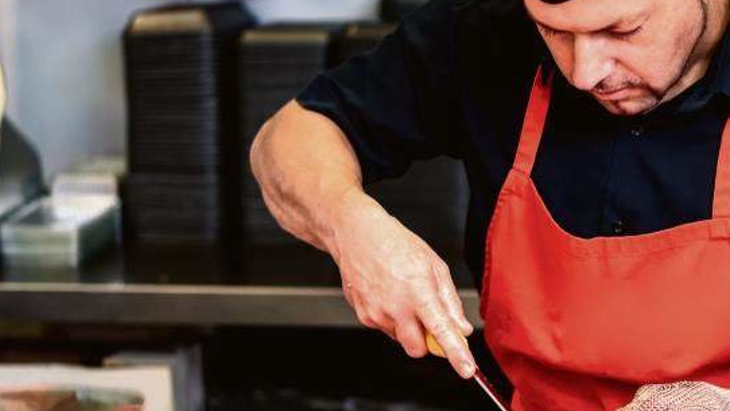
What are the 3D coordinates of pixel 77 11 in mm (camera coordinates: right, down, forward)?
(-854, -576, 4283)

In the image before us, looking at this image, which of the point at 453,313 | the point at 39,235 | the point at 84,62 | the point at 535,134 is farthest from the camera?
the point at 84,62

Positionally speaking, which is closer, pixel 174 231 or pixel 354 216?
pixel 354 216

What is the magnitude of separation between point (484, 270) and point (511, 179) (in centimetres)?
19

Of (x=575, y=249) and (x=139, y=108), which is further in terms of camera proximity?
(x=139, y=108)

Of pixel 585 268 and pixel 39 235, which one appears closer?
pixel 585 268

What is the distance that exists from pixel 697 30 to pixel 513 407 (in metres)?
0.70

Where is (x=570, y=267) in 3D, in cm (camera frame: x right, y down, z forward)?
(31, 9, 214)

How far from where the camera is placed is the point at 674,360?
80.6 inches

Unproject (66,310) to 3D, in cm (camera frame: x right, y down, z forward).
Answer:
(-69, 24, 336)

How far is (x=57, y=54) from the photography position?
431cm

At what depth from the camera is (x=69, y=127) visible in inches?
171

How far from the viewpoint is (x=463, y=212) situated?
360 centimetres

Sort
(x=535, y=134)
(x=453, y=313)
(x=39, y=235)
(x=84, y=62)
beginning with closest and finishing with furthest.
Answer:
(x=453, y=313) → (x=535, y=134) → (x=39, y=235) → (x=84, y=62)

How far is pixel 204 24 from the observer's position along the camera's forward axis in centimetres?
370

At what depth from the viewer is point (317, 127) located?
2.40 metres

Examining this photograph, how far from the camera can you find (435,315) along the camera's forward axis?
187cm

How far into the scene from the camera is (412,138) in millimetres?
2458

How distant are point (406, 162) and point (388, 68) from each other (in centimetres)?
18

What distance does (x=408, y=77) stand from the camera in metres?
2.44

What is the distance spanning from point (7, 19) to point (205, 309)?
4.86ft

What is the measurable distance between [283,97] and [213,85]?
7.5 inches

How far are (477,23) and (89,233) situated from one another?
1612mm
